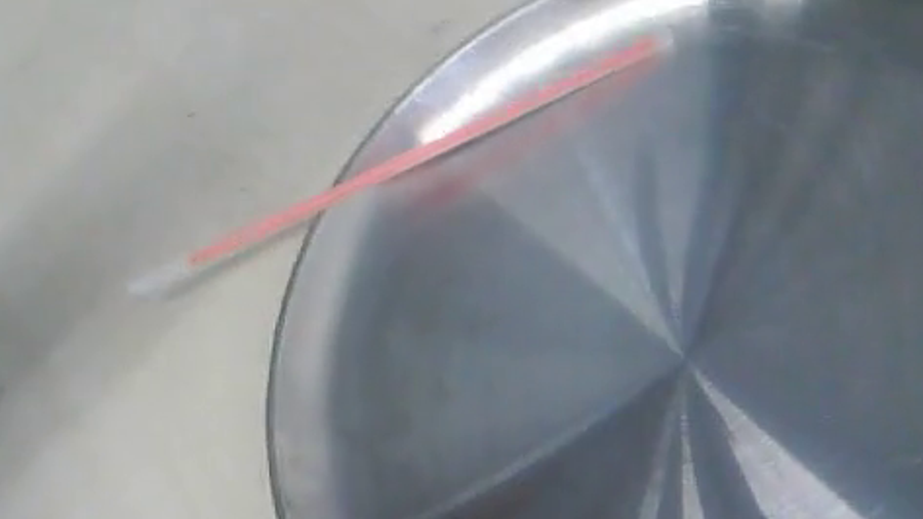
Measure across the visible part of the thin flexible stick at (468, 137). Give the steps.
Physical size ≈ 20.8 cm
Edge pixels: (135, 295), (658, 48)
Apparent size = √((658 − 135)² + (295 − 48)²) = 578 px
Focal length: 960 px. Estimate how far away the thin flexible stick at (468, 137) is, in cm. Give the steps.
Distance = focal length × physical size / apparent size = 960 × 20.8 / 578 = 34.5 cm
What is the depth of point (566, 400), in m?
0.286
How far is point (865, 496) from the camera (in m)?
0.249
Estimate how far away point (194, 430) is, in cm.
34.0
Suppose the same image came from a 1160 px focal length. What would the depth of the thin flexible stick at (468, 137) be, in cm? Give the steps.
Distance = focal length × physical size / apparent size = 1160 × 20.8 / 578 = 41.7 cm
